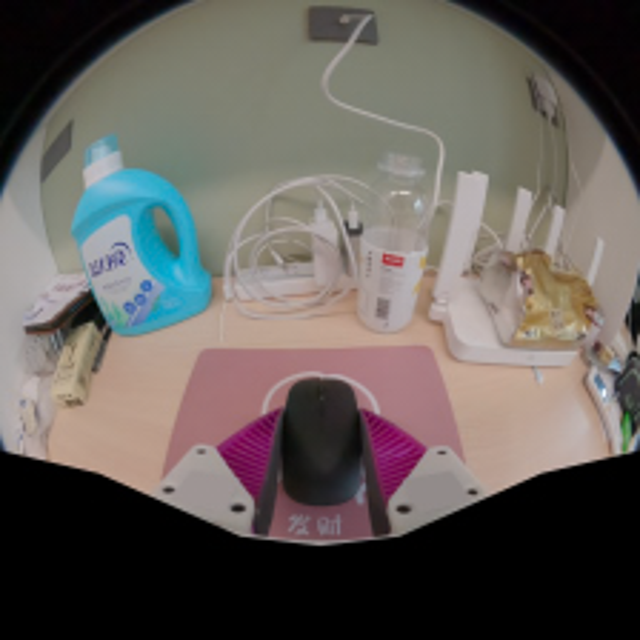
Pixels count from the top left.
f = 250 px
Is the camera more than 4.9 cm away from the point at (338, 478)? Yes.
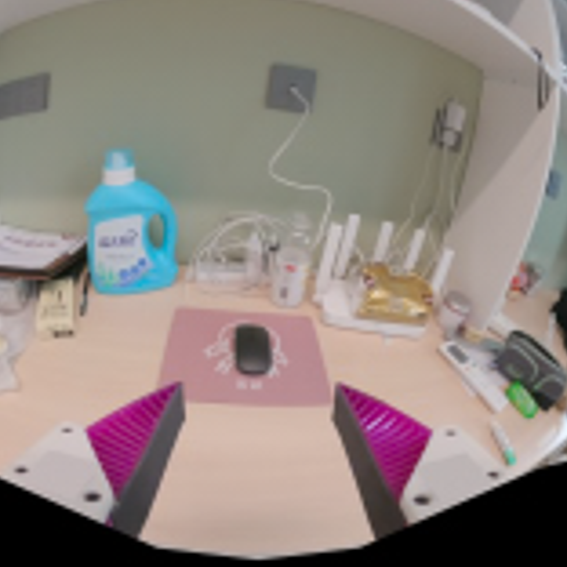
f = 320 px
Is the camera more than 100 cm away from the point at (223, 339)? No.
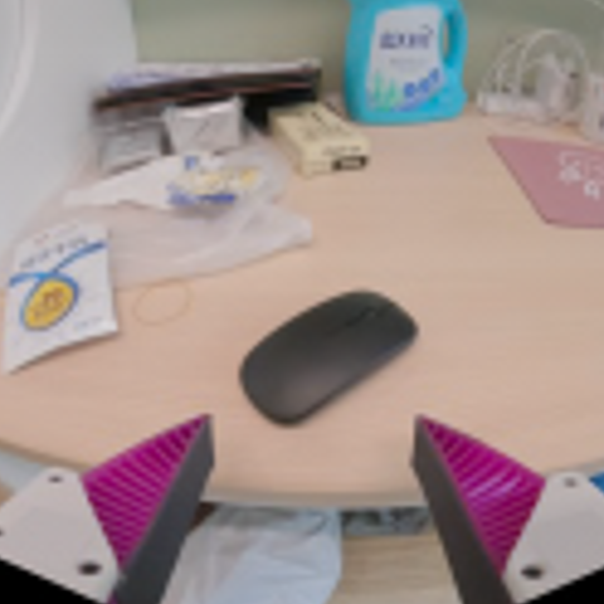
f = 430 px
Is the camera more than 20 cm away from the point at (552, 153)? Yes.
